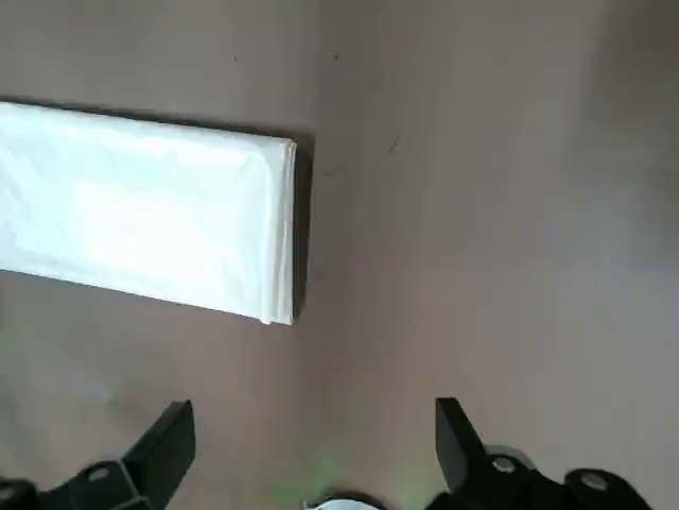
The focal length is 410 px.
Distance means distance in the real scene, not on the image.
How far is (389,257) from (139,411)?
532 mm

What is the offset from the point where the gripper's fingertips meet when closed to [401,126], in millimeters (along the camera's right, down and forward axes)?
(68, -181, 245)

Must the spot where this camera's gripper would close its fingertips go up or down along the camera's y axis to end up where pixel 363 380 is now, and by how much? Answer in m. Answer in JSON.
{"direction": "down", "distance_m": 0.112}

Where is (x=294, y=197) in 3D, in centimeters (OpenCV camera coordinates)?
(-5.2, -6.7, 46.3)

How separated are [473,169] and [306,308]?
26.1cm

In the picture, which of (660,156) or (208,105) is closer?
(660,156)

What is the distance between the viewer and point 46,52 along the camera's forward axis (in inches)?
17.90

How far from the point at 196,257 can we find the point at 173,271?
4.5cm

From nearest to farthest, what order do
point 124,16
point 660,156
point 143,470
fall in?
point 143,470 < point 660,156 < point 124,16

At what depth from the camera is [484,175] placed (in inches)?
15.84

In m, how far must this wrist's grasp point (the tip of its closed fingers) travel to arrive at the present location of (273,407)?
0.499

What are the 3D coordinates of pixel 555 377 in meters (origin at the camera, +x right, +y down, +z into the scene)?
(0.253, 0.142, 0.481)

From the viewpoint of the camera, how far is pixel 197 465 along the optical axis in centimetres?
72.5

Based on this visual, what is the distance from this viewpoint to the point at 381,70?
38.3cm

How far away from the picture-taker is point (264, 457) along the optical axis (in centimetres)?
67.1

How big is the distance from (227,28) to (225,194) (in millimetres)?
169

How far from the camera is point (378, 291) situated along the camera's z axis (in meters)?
0.488

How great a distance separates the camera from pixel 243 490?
2.379 feet

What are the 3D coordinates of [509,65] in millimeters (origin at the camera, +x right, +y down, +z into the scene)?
(148, -168, 358)

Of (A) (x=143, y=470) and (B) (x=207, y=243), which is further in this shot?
(B) (x=207, y=243)

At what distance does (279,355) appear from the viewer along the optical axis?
56.8cm

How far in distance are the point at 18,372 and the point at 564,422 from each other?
88.4 centimetres

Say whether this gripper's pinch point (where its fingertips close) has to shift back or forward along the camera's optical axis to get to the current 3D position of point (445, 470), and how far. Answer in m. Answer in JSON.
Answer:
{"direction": "back", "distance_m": 0.029}

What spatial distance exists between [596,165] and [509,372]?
0.254 meters

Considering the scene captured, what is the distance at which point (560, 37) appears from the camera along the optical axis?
0.341 m

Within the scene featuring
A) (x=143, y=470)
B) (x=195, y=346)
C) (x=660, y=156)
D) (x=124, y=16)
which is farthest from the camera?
(x=195, y=346)
